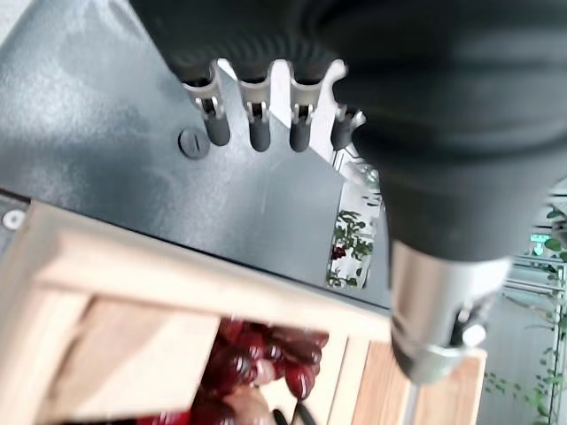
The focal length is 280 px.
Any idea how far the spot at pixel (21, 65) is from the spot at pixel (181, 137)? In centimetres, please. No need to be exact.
Around 9 cm, point to point.
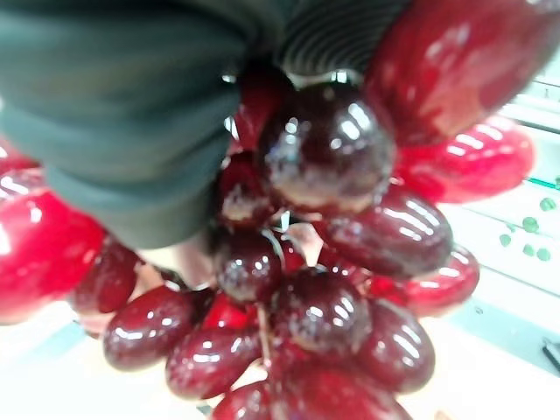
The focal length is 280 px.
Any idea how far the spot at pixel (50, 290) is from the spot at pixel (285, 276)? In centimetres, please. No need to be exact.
Around 6 cm, point to point.
